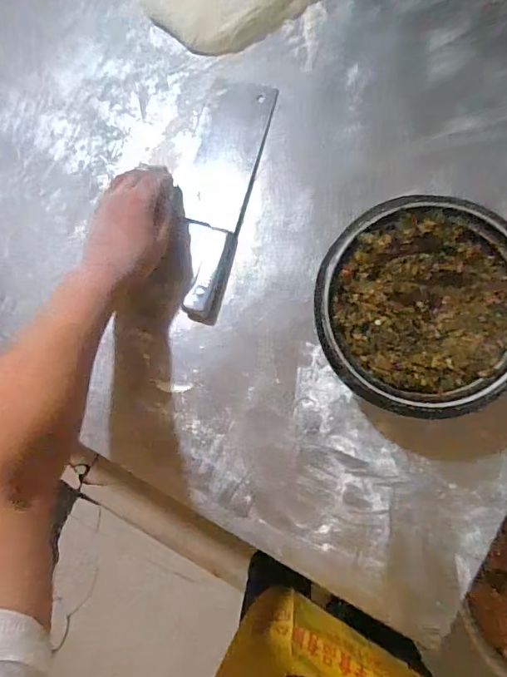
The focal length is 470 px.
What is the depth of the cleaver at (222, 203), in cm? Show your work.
Opposite edges: (248, 82), (186, 314)
Real size ~ 26.9 cm
Size in pixels = sqrt((248 - 186)**2 + (314 - 82)**2) = 240 px
Distance from the camera = focal length * real size / size in pixels = 470 * 26.9 / 240 = 52.7 cm
